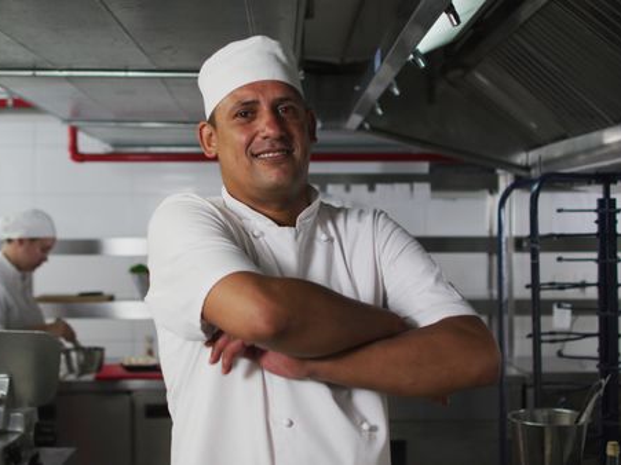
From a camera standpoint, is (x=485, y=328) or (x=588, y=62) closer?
(x=485, y=328)

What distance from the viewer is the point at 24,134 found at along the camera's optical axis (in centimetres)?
557

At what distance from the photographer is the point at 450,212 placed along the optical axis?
17.4 ft

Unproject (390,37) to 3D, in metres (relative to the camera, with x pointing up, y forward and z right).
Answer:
(0.51, 2.20, 0.21)

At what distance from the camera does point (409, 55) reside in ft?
7.16

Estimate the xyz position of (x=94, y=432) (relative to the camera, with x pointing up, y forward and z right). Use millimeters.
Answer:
(-952, 3985, -1027)

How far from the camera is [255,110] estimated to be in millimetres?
1356

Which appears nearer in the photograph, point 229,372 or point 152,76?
point 229,372

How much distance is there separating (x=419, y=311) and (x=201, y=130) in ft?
1.59

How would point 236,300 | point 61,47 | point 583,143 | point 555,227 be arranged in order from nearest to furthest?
1. point 236,300
2. point 61,47
3. point 583,143
4. point 555,227

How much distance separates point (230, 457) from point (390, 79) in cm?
150

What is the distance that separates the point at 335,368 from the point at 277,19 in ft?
4.32

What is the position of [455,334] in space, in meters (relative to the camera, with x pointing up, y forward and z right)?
(-0.15, 1.27, 0.22)

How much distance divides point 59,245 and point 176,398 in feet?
14.4

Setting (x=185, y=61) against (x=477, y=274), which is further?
(x=477, y=274)

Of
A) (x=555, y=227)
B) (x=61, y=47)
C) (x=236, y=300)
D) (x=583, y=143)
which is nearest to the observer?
(x=236, y=300)

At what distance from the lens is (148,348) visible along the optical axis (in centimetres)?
469

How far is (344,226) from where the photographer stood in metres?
1.44

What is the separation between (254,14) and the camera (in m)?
2.23

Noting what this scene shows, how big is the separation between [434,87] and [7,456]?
2309 millimetres

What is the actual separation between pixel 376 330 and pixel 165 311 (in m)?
0.31

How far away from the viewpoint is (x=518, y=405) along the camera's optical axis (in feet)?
12.9

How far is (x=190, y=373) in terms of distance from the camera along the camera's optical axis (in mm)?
1287
